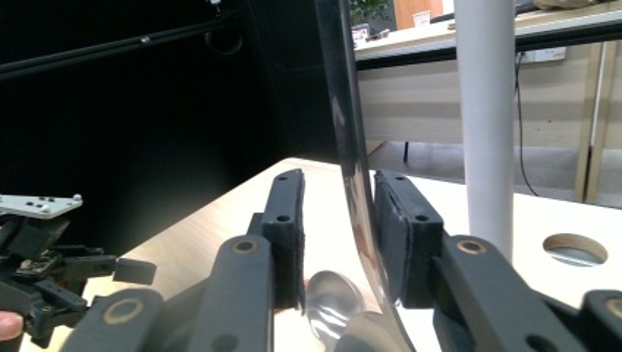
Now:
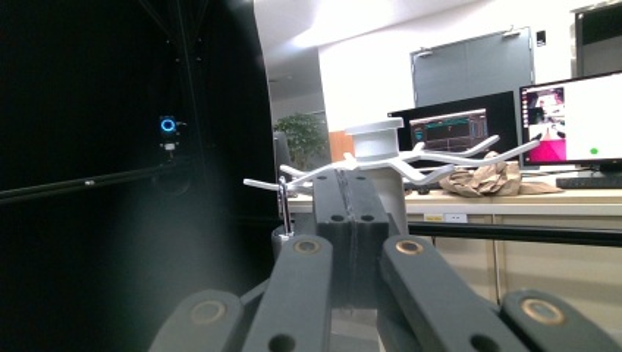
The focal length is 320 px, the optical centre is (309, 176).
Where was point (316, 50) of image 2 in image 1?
out of view
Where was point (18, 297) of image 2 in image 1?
[117, 147]
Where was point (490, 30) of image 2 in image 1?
out of view
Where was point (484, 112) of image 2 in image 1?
out of view
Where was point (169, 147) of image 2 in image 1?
[214, 1]
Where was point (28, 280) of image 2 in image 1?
[120, 134]
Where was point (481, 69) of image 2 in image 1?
out of view
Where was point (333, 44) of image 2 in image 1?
out of view
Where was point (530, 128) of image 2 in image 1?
out of view
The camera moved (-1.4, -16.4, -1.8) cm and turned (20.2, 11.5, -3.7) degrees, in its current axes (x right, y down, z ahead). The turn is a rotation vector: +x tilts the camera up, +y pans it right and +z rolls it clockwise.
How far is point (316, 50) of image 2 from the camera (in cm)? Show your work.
In image 1: out of view, so can't triangulate
Depth by eye ≈ 489.4 cm
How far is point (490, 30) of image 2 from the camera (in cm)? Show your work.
In image 1: out of view, so can't triangulate
Depth by eye ≈ 398.5 cm
